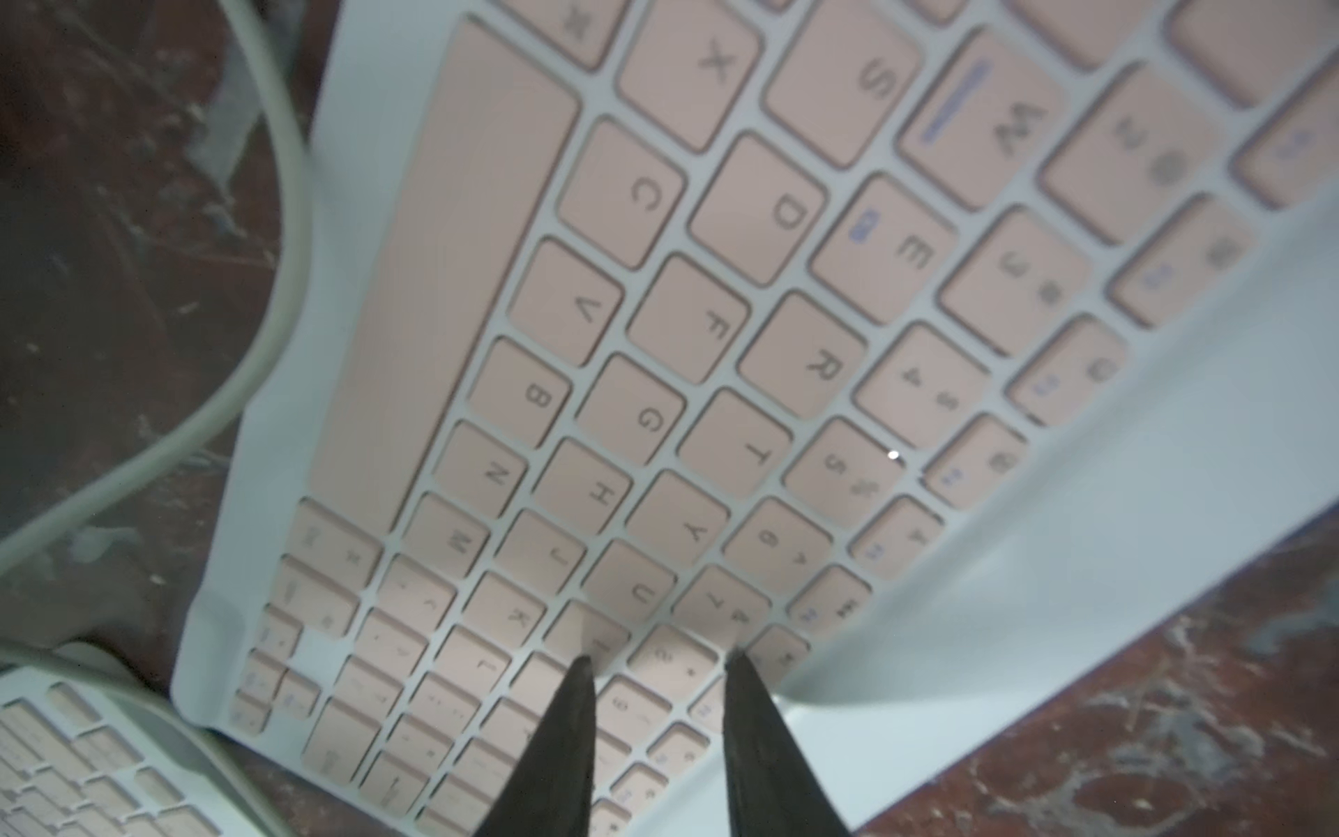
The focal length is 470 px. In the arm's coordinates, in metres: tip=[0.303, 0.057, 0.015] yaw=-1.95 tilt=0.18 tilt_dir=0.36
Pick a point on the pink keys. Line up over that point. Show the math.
Pink keys: at (632, 406)
Where the gripper would land: (661, 670)
Error right in the image ≈ -0.006 m
Error up in the image ≈ 0.055 m
Image right, in the arm's axes = (cos(yaw), sin(yaw)) = (cos(-1.95), sin(-1.95)) = (-0.370, -0.929)
Image up, in the arm's axes = (-sin(yaw), cos(yaw)) = (0.929, -0.370)
Move = error right × image right + error up × image up = -0.006 × (-0.370, -0.929) + 0.055 × (0.929, -0.370) = (0.053, -0.015) m
Target = tip + move = (0.303, 0.057) + (0.053, -0.015) = (0.356, 0.042) m
Distance to move = √(0.053² + (-0.015)²) = 0.055 m
Lined up before the move (within 0.02 m)? 0.055 ≥ 0.02, so no
